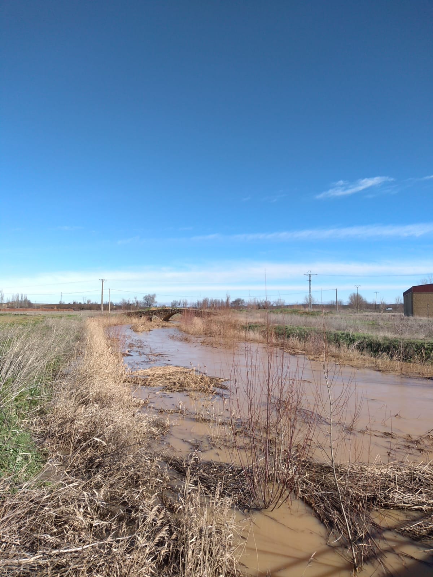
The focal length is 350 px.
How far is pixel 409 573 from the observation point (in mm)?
2934

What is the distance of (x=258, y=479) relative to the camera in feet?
12.6

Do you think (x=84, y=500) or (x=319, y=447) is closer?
(x=84, y=500)

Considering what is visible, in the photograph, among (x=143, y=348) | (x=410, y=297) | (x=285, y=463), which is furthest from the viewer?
(x=410, y=297)

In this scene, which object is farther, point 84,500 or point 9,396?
point 9,396

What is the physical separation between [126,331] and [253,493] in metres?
31.1

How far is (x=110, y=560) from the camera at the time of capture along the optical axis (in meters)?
2.51

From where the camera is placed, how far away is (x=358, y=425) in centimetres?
673

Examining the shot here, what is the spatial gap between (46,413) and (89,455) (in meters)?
1.63

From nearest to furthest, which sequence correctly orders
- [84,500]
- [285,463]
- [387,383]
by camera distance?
[84,500]
[285,463]
[387,383]

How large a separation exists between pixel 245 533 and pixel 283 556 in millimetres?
388

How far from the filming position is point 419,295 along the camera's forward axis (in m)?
42.3

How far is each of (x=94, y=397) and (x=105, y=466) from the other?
264cm

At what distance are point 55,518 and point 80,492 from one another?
12.5 inches

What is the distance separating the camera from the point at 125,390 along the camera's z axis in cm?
725

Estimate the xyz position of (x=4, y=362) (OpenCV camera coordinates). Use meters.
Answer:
(-3.87, 1.36, 6.32)

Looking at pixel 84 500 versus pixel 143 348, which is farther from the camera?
pixel 143 348

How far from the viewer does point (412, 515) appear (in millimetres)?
3605

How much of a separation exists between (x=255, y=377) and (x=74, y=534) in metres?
8.13

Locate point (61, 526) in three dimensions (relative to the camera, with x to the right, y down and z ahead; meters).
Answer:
(-1.29, 1.98, 2.88)

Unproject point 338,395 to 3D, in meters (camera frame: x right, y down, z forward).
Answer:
(3.27, 2.86, 9.26)

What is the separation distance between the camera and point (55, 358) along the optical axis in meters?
9.48

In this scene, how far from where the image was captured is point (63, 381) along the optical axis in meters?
6.54
